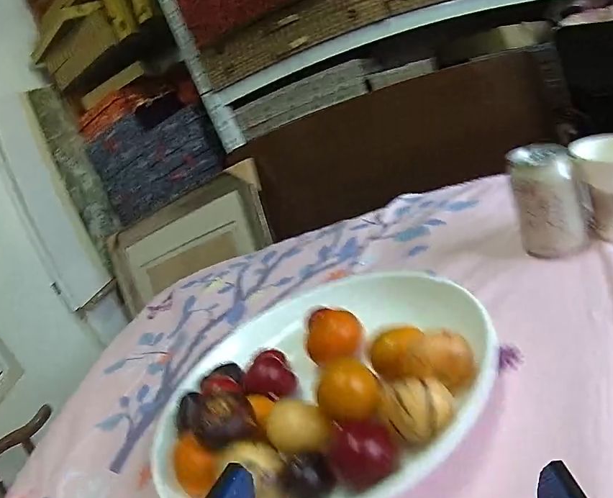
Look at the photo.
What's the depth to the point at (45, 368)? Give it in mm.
1250 mm
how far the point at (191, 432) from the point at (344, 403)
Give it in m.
0.111 m
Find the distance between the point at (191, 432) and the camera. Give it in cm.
26.5 cm
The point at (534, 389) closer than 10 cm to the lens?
no
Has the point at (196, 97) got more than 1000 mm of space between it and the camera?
yes
